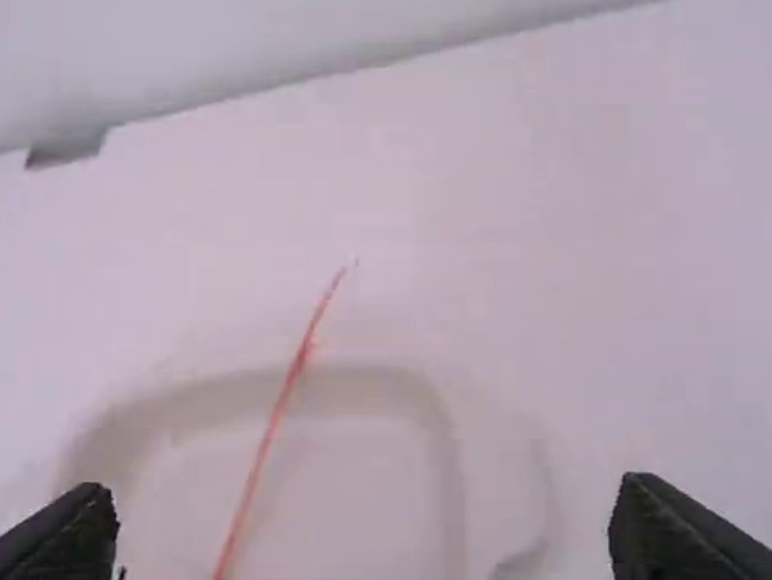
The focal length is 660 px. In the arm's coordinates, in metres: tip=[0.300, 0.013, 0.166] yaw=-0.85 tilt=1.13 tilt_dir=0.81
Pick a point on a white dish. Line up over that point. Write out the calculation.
White dish: pixel (494, 471)
Where the gripper would land: below the picture
Offset right in the picture ~ 0.019 m
Offset up in the picture ~ 0.073 m
Picture right, in the arm's axes = (cos(yaw), sin(yaw)) = (cos(-0.85), sin(-0.85)) = (0.660, -0.751)
Picture up, in the arm's axes = (-sin(yaw), cos(yaw)) = (0.751, 0.660)
Move = offset right * picture right + offset up * picture up = 0.019 * (0.660, -0.751) + 0.073 * (0.751, 0.660) = (0.067, 0.034) m
Goal = tip + move = (0.300, 0.013) + (0.067, 0.034) = (0.367, 0.047) m
Distance to move = sqrt(0.067**2 + 0.034**2) = 0.075 m
Already lined up (within 0.02 m)? 0.075 >= 0.02, so no
